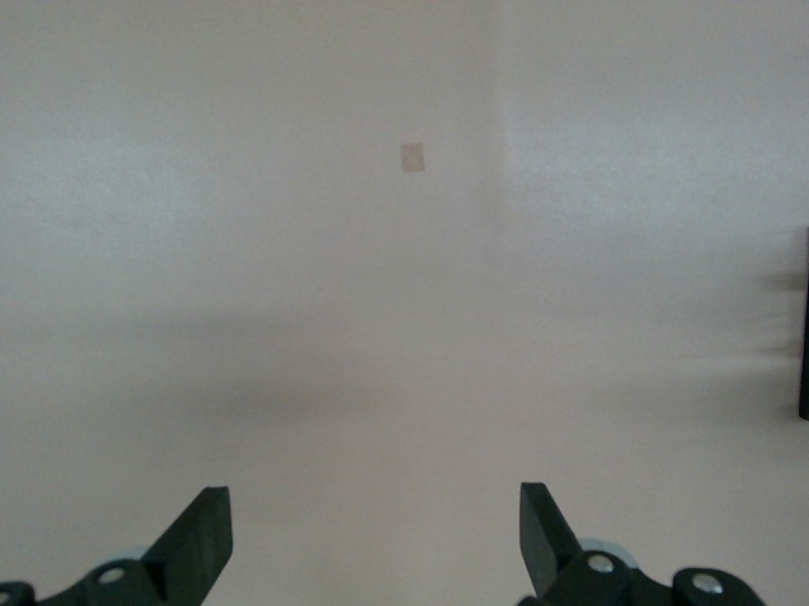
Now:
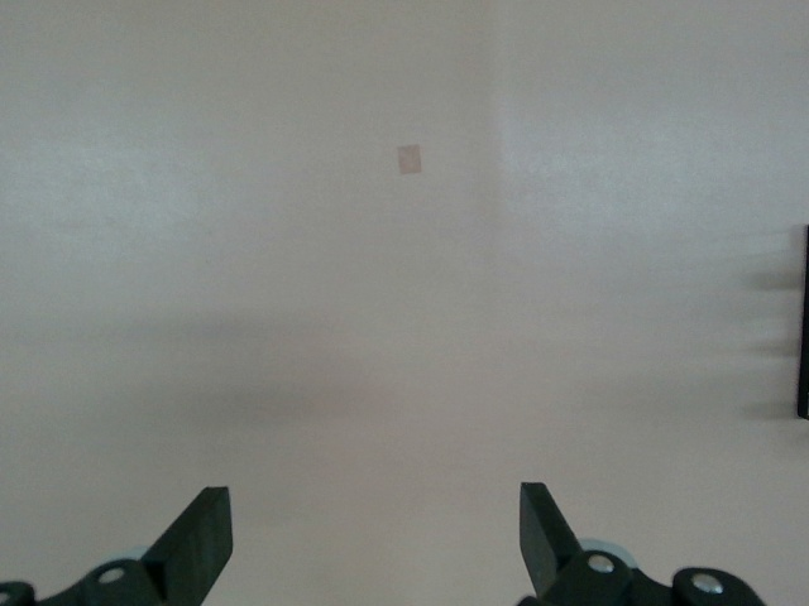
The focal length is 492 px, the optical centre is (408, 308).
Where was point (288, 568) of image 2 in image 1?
[288, 567]
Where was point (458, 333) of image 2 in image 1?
[460, 332]
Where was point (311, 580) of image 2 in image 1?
[311, 579]
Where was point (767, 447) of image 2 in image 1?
[769, 448]
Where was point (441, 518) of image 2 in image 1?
[442, 517]
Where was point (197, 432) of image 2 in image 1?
[198, 430]
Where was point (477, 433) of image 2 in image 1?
[478, 433]
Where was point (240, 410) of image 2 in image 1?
[241, 409]
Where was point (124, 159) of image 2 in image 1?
[126, 156]
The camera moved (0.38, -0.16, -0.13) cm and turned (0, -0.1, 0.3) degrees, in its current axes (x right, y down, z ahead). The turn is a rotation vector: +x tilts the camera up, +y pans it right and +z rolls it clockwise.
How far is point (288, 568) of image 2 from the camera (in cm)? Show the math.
In image 1: (288, 567)
Lens distortion: small
Without the rotation = (288, 567) rotated by (0, 0.1, -0.3) degrees = (290, 568)
Disparity in x = 290 − 288 = 2 px, too small to triangulate
Depth by eye ≈ 59.4 cm
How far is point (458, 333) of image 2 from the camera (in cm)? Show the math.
In image 1: (460, 332)
Lens distortion: small
Without the rotation = (460, 332) rotated by (0, 0.1, -0.3) degrees = (461, 332)
Disparity in x = 461 − 458 = 3 px, too small to triangulate
Depth by eye ≈ 55.5 cm
